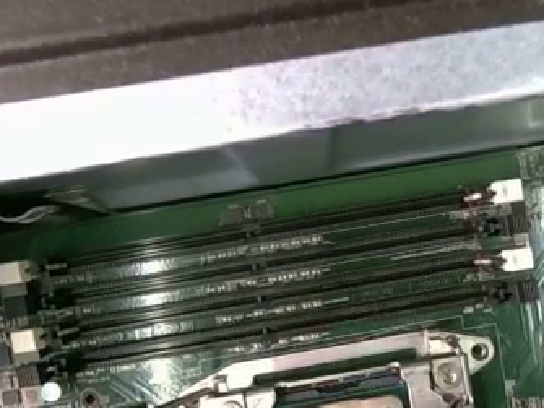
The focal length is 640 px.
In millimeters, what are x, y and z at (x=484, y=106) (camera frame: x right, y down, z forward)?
(20, -9, 59)

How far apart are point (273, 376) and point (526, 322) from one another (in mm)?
84

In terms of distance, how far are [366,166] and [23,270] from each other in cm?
10.5

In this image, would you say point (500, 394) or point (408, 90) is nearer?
point (408, 90)

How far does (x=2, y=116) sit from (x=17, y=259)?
171 millimetres

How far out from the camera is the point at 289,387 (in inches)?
7.91

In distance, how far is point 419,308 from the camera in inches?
7.90

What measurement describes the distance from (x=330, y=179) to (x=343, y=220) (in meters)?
0.01

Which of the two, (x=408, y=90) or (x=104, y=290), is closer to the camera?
(x=408, y=90)

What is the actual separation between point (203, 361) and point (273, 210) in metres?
0.05

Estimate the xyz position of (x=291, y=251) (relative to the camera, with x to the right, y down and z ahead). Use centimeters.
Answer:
(0.6, 1.5, 20.5)

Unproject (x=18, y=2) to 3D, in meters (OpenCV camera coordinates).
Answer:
(-0.021, -0.017, 0.059)

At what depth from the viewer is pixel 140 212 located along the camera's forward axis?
0.21 metres

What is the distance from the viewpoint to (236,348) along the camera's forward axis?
0.20 meters

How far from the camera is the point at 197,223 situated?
208 mm

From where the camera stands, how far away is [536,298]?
0.20 m

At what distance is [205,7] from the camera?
0.06m

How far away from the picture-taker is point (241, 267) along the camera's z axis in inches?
8.10

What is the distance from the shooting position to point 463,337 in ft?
0.65

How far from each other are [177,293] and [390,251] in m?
0.07
